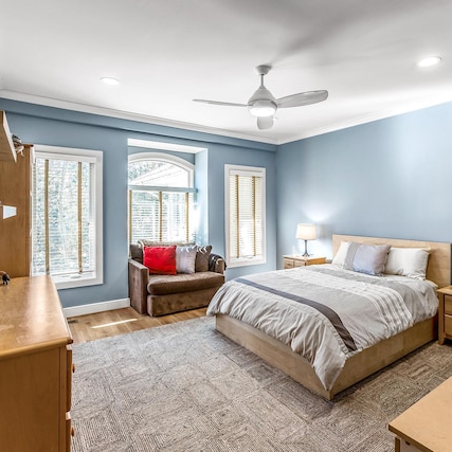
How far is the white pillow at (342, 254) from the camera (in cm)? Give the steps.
Edge pixels: (345, 241), (336, 266)
Actual span ≈ 37.2 cm
Span in the image = √((345 - 336)² + (266 - 241)²) = 27 px
Focal length ≈ 320 px
Depth = focal length · actual span / span in the image = 320 · 37.2 / 27 = 440.9 cm
